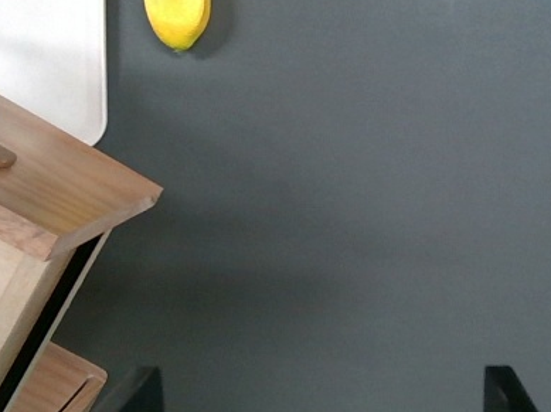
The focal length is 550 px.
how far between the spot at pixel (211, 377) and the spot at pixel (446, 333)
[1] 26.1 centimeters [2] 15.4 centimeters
[1]
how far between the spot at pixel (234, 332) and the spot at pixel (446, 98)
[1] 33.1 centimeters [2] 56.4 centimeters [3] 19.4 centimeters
[1]
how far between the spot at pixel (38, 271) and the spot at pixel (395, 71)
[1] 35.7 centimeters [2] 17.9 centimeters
[1]
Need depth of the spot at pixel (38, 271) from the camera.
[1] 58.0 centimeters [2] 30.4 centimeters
[2]
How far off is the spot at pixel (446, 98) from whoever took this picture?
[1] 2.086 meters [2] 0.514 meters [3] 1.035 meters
[2]
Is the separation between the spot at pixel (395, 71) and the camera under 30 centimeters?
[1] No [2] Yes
[1]
